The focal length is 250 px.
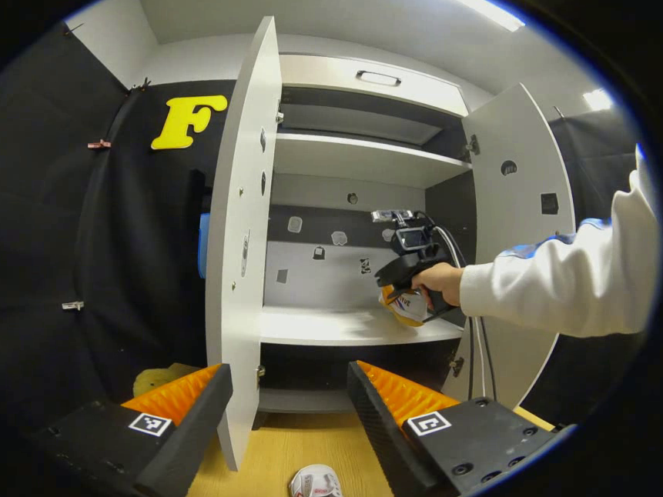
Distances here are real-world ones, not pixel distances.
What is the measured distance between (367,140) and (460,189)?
1.150 feet

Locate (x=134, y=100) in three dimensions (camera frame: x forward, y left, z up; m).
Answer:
(0.619, 0.817, 0.762)

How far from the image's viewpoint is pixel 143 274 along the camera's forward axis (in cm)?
65.4

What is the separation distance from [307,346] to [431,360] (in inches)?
14.36

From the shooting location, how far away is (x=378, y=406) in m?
0.090

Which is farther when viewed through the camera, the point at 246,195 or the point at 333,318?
the point at 333,318

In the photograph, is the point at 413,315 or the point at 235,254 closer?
the point at 235,254

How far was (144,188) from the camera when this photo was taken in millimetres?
654

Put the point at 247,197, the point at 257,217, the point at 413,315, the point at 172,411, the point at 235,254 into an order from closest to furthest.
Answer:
the point at 172,411, the point at 235,254, the point at 247,197, the point at 257,217, the point at 413,315

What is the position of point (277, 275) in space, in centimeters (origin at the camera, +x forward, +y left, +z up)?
(69.3, 15.4, -9.0)

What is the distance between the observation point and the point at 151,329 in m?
0.657

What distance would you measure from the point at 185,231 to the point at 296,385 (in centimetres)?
62.8

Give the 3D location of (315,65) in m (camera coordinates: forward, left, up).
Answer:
(0.440, 0.012, 0.506)

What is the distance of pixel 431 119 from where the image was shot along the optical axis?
545mm

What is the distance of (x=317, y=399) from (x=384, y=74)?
88.3cm

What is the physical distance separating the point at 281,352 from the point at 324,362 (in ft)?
0.433

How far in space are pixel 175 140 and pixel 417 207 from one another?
89.1 cm

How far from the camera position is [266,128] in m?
0.323

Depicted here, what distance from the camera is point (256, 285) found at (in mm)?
352

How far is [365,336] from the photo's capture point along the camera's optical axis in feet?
1.564

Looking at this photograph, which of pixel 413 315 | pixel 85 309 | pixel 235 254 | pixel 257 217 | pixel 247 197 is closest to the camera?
pixel 235 254

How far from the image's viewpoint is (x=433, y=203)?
710 mm

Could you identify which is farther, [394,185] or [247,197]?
[394,185]
